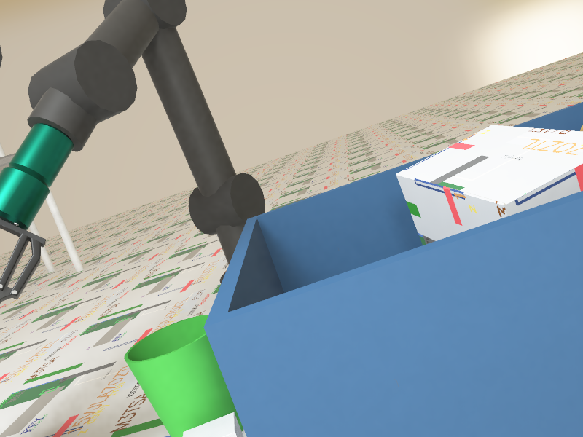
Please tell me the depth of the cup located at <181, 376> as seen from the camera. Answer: approximately 470 millimetres
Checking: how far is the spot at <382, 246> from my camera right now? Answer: approximately 546 millimetres
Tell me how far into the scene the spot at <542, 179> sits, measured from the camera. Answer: approximately 299 millimetres
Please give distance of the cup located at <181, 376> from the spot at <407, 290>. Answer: approximately 277 millimetres
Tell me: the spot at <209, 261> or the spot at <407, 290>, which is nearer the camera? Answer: the spot at <407, 290>
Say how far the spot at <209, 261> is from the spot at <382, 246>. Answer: approximately 873 millimetres
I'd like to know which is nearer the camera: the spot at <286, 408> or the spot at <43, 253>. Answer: the spot at <286, 408>
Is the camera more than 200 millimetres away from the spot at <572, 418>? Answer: yes
